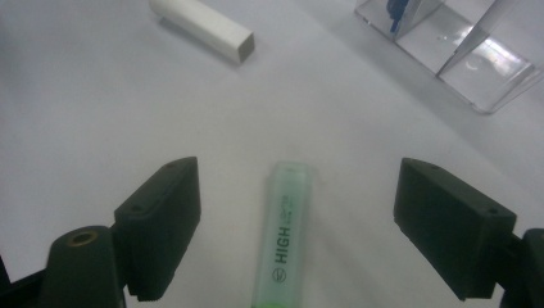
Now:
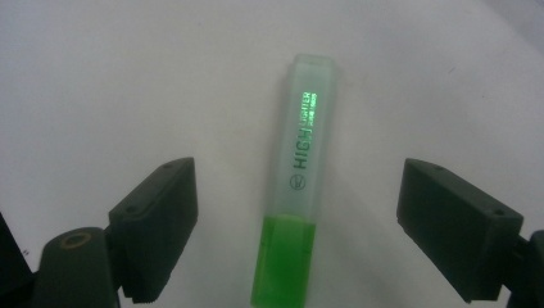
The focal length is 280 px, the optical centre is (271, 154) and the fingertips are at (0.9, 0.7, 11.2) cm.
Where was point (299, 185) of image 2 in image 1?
[280, 278]
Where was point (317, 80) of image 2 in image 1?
[294, 184]
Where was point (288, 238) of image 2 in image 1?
out of view
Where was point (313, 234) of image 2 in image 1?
out of view
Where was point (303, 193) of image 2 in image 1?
[284, 284]
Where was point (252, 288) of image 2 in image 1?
out of view
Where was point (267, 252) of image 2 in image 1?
out of view
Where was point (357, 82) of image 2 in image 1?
[329, 181]
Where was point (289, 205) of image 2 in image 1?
[272, 296]
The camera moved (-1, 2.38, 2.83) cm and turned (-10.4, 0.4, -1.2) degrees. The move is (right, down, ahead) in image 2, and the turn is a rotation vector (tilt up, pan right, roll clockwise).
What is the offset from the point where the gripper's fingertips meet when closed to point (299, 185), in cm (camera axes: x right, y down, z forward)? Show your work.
Match in image 1: (280, 278)
Lens distortion: small
Without the rotation = (280, 278) rotated by (10.4, -0.4, 1.2) degrees = (276, 221)
Disparity in y = 221 − 185 = 36 px
Pixels from centre = 221 − 154 = 67 px
Depth = (focal length × move down − pixels from centre × move ahead) / disparity = (280 × 2.38 − 67 × 2.83) / 36 = (666.4 − 189.61) / 36 = 476.79 / 36 = 13.2 cm
Right of the camera = (x − centre x) × depth / focal length = (299 − 271) × 13.2 / 280 = 1.3 cm
Down from the camera = (y − centre y) × depth / focal length = (185 − 154) × 13.2 / 280 = 1.5 cm
From the fingertips = (right, down, depth) − fingertips = (1.3, 1.5, 13.2) − (0.9, 0.7, 11.2) = (0.4, 0.8, 2.0) cm
Between the fingers? no
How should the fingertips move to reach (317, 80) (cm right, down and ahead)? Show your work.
Match in image 1: (294, 184)
Lens distortion: small
Without the rotation = (294, 184) rotated by (10.4, -0.4, 1.2) degrees = (292, 133)
Disparity in y = 133 − 80 = 53 px
Pixels from centre = 133 − 154 = -21 px
Depth = (focal length × move down − pixels from centre × move ahead) / disparity = (280 × 2.38 − (-21) × 2.83) / 53 = (666.4 − (-59.43)) / 53 = 725.83 / 53 = 13.7 cm
Right of the camera = (x − centre x) × depth / focal length = (317 − 271) × 13.7 / 280 = 2.3 cm
Down from the camera = (y − centre y) × depth / focal length = (80 − 154) × 13.7 / 280 = -3.6 cm
From the fingertips = (right, down, depth) − fingertips = (2.3, -3.6, 13.7) − (0.9, 0.7, 11.2) = (1.4, -4.3, 2.5) cm
Between the fingers? no
